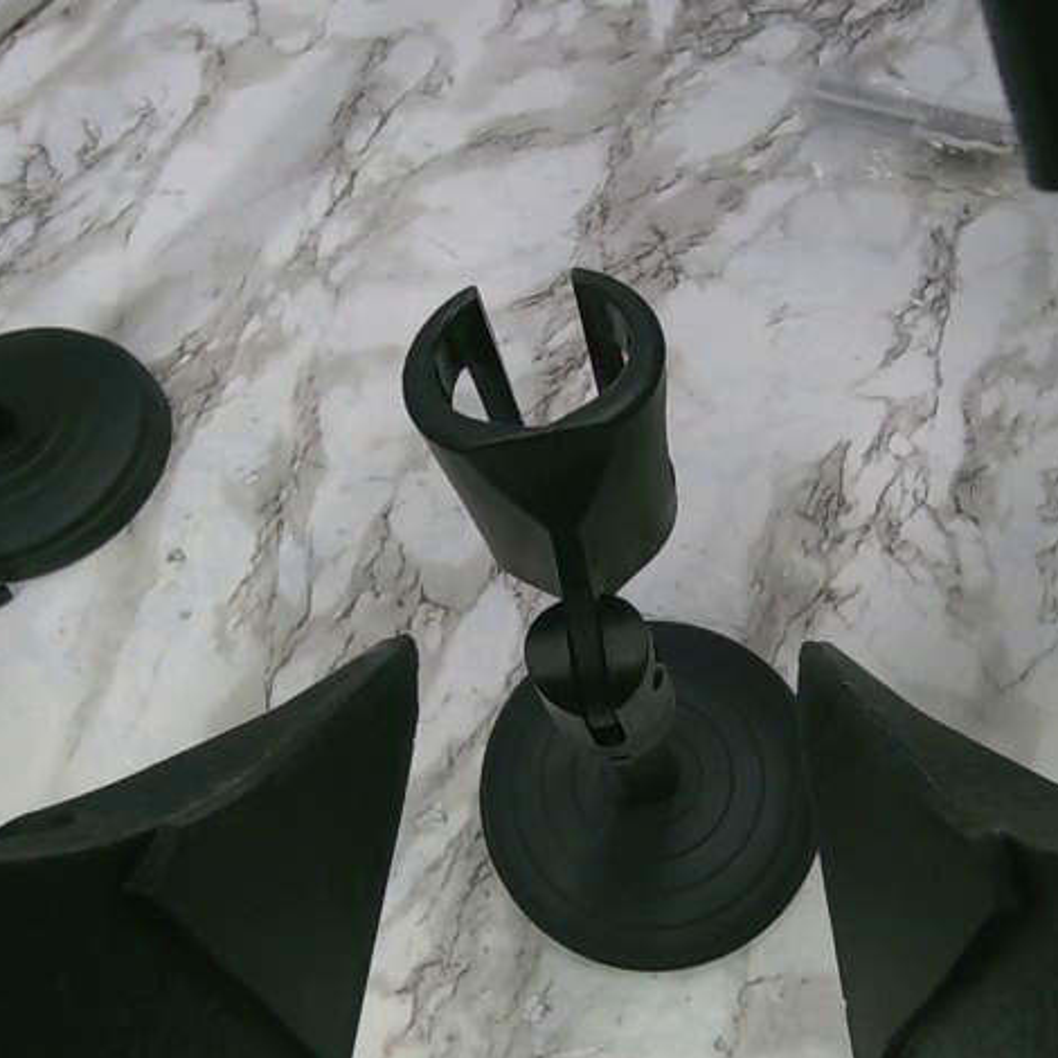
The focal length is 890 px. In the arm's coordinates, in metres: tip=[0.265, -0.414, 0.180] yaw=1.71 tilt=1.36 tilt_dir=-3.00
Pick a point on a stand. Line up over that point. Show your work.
Stand: at (46, 428)
Spot straight below the gripper: (606, 662)
Error right in the picture ≈ -0.232 m
Error up in the picture ≈ 0.150 m
Picture right, in the arm's axes = (cos(yaw), sin(yaw)) = (cos(1.71), sin(1.71)) = (-0.139, 0.990)
Picture up, in the arm's axes = (-sin(yaw), cos(yaw)) = (-0.990, -0.139)
Move = error right × picture right + error up × picture up = -0.232 × (-0.139, 0.990) + 0.150 × (-0.990, -0.139) = (-0.116, -0.251) m
Target = tip + move = (0.265, -0.414) + (-0.116, -0.251) = (0.149, -0.665) m
Distance to move = √((-0.116)² + (-0.251)²) = 0.277 m
Lined up before moving (within 0.02 m)? 0.277 ≥ 0.02, so no
